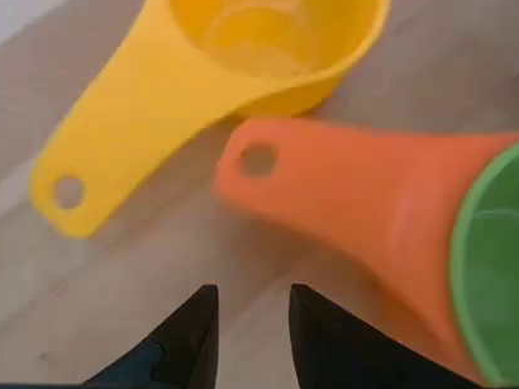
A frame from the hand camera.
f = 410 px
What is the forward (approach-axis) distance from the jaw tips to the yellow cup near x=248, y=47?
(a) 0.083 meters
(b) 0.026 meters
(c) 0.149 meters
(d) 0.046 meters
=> a
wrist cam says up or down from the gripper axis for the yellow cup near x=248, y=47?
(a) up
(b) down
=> a
